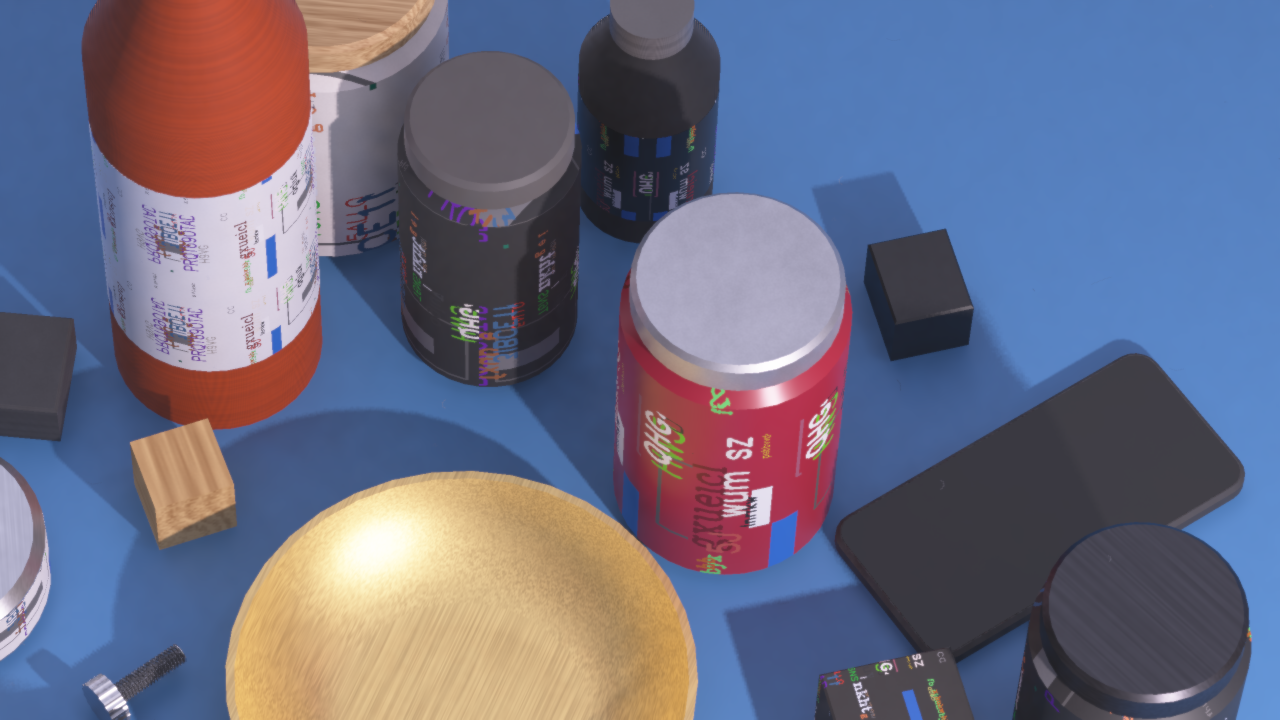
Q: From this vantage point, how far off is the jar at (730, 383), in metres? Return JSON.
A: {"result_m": 1.79}
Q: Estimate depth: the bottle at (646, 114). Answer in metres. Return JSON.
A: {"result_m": 1.91}
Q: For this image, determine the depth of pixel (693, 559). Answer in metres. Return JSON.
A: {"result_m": 1.89}
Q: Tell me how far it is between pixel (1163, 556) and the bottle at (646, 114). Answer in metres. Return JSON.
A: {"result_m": 0.27}
